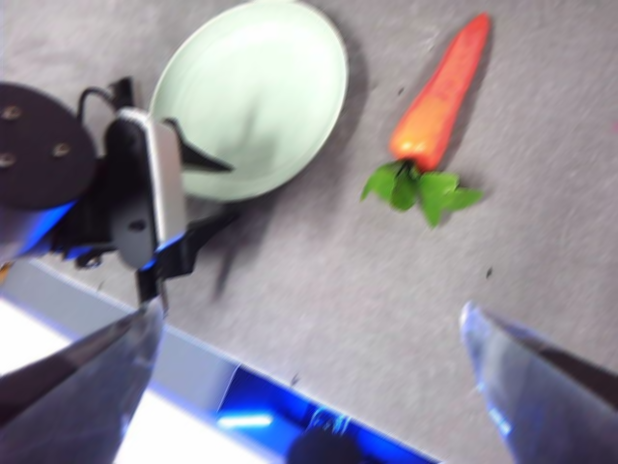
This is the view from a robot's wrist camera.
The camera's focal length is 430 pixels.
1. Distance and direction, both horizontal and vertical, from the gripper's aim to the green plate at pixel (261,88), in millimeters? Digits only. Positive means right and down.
-52, -48
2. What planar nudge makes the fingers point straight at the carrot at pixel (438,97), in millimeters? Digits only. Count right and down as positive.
90, -48
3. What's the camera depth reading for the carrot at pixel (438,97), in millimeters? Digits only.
321
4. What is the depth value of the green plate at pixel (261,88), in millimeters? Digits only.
416
